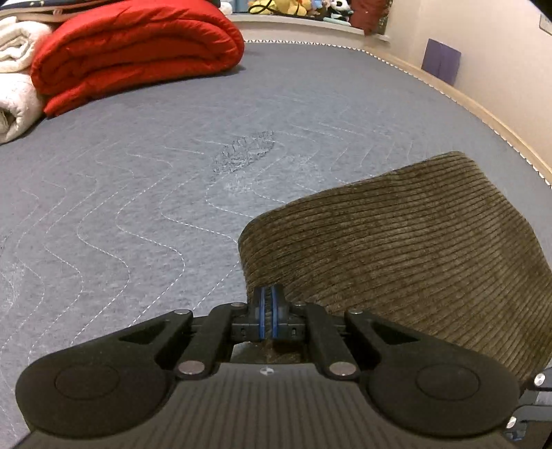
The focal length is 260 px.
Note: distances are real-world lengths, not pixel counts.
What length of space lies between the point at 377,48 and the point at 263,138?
1350 mm

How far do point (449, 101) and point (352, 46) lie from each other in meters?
0.68

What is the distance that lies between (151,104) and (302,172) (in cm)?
38.6

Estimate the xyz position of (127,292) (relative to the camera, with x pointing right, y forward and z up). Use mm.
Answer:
(-125, 196, -55)

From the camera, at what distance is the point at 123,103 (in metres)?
0.48

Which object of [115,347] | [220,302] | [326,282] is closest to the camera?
[115,347]

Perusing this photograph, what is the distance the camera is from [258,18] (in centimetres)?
88.8

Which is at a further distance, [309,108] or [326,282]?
[309,108]

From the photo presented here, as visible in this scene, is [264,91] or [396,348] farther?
[264,91]

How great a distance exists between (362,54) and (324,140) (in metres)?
1.09

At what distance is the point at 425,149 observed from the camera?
16.02 inches

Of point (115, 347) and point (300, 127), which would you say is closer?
point (115, 347)

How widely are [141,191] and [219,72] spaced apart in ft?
1.75

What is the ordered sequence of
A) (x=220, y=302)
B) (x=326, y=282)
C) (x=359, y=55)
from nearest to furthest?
(x=326, y=282)
(x=220, y=302)
(x=359, y=55)

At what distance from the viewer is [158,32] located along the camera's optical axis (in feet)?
1.41

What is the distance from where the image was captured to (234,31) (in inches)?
20.56

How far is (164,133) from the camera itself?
37.7 centimetres

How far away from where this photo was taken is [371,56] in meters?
1.03

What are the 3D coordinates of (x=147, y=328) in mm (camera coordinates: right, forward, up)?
(-43, 79, -35)

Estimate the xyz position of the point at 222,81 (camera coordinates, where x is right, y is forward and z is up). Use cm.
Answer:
(-11.9, 56.1, 37.4)

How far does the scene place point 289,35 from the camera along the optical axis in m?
0.99

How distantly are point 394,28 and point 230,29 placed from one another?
3.866 feet

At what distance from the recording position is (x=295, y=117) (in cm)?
42.9
